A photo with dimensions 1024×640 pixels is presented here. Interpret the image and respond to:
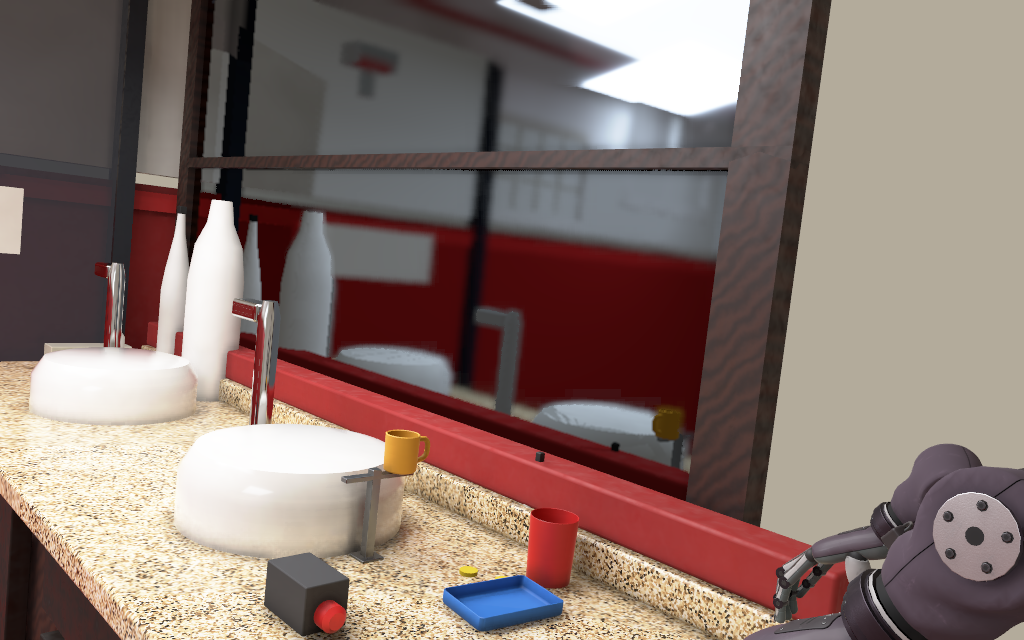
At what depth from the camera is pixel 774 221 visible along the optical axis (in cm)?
154.6

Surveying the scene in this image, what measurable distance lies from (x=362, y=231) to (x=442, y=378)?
602 mm

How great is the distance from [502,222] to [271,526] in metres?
0.951

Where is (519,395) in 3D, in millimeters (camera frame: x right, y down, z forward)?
(19, 188, 2073)

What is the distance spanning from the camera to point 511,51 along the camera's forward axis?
6.964 ft

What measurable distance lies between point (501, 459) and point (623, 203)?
637 mm

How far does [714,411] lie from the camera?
163.0 cm

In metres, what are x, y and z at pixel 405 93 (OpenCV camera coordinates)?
(-0.315, -0.669, 2.452)

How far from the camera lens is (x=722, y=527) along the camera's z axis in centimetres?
149.6

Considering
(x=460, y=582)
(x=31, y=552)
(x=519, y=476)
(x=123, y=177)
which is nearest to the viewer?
(x=460, y=582)

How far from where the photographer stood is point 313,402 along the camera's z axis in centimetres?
248.4

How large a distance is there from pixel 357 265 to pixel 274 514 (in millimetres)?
1169

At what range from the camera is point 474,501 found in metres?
1.914

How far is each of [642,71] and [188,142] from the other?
7.859 feet

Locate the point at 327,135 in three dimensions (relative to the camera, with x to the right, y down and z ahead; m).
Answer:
(-0.615, -0.615, 2.767)

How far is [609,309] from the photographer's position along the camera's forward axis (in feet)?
6.129

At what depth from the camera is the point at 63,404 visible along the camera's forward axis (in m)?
2.417

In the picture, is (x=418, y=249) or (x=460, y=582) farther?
(x=418, y=249)

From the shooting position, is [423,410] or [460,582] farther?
[423,410]

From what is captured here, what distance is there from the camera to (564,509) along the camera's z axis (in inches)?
68.40

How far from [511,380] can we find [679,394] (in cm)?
50.8

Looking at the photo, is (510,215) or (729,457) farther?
(510,215)

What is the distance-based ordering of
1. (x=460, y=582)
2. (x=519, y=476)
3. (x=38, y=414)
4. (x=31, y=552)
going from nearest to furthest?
(x=460, y=582) → (x=519, y=476) → (x=31, y=552) → (x=38, y=414)
